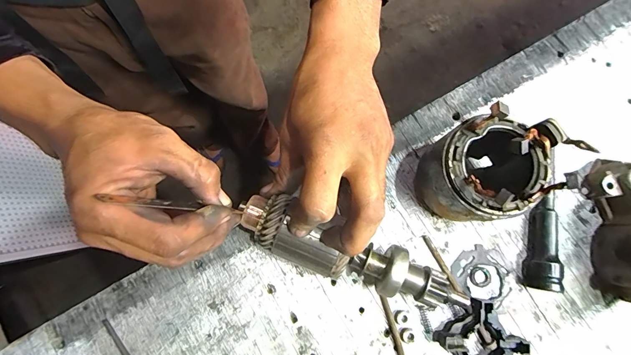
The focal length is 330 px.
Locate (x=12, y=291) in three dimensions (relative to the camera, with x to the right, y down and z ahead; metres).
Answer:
(-0.997, 0.375, 1.099)

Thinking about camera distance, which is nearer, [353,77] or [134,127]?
[134,127]

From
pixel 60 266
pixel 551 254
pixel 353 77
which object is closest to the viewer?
pixel 353 77

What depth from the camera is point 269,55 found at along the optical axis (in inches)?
50.86

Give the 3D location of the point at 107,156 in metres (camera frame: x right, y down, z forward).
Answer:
(-0.124, -0.012, 0.198)

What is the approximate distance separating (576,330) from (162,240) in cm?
33.7

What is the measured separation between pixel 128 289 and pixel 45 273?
4.013 ft

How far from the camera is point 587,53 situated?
334 millimetres

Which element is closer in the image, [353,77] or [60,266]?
[353,77]

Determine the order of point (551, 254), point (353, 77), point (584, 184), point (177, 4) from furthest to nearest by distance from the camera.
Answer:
point (177, 4), point (584, 184), point (551, 254), point (353, 77)

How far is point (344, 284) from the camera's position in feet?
0.94

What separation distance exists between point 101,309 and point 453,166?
0.31m

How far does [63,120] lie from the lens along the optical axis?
215mm

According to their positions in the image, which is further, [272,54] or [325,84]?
[272,54]

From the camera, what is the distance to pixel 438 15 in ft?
4.32

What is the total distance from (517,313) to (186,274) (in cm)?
28.6

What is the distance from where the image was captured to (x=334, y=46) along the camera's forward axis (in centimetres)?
24.2

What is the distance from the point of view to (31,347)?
277 millimetres

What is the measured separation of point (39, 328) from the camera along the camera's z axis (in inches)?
10.91

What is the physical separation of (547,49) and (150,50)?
1.697 ft

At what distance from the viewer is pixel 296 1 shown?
1.33m

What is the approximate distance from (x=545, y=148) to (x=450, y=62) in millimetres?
1194

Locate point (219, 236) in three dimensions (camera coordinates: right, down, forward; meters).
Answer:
(-0.068, 0.042, 0.237)
